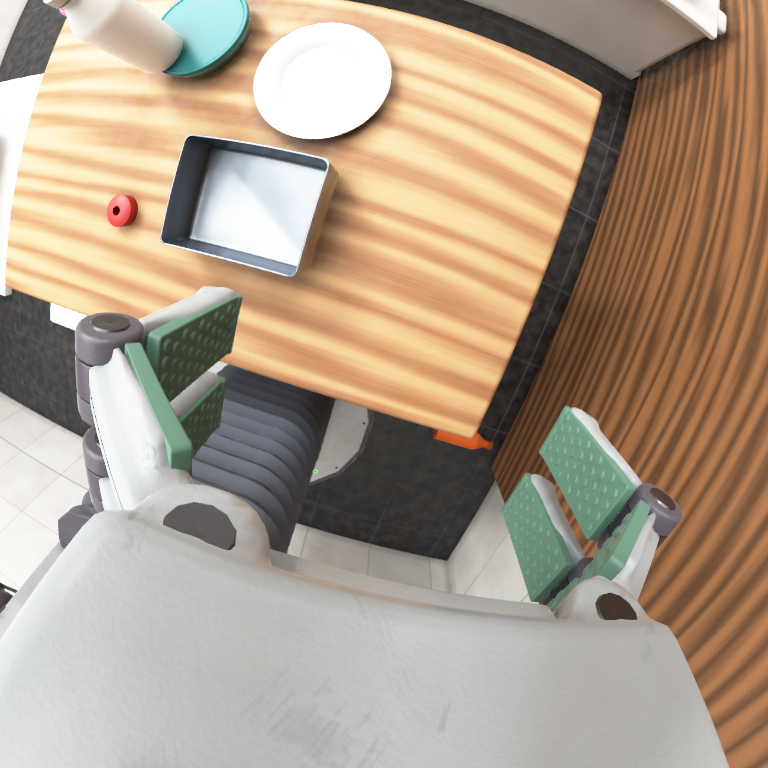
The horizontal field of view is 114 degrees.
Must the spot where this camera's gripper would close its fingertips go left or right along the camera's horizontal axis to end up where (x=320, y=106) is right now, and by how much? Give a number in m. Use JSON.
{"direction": "left", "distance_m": 0.087}

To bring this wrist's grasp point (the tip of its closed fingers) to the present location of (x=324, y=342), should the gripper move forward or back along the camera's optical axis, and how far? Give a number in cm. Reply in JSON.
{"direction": "forward", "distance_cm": 42.4}

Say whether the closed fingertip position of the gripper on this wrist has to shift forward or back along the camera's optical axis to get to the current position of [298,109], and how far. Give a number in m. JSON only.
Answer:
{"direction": "forward", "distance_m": 0.297}

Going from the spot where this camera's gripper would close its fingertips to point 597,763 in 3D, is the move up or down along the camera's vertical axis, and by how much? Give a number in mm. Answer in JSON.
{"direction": "down", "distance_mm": 25}

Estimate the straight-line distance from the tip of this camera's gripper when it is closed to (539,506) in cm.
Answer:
6.0

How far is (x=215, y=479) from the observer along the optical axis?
535 millimetres

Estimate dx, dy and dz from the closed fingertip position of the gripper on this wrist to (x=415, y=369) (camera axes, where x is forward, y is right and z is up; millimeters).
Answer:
(436, 45, 32)

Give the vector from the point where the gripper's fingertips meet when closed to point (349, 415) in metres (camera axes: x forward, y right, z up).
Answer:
(1.068, -0.109, -0.087)

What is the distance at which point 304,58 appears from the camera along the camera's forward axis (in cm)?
39.5

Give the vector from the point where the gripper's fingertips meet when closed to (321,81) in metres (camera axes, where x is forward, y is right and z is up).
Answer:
(0.281, -0.086, 0.423)

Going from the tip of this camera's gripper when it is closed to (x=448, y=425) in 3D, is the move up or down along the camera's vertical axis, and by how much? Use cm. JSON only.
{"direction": "down", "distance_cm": 5.4}

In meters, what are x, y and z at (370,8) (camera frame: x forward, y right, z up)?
(0.365, -0.019, 0.534)

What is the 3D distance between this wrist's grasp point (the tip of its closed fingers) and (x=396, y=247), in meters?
0.421

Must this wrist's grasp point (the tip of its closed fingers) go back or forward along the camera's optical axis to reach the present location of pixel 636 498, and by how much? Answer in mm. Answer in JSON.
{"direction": "back", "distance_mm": 46}

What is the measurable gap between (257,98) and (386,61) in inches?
7.12

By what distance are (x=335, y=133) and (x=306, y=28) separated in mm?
181

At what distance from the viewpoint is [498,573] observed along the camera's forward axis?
1260 millimetres

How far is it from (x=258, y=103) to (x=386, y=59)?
182 millimetres

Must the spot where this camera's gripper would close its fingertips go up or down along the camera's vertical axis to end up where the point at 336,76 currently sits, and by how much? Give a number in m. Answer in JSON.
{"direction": "up", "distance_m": 0.429}

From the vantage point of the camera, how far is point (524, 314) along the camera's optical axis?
529mm
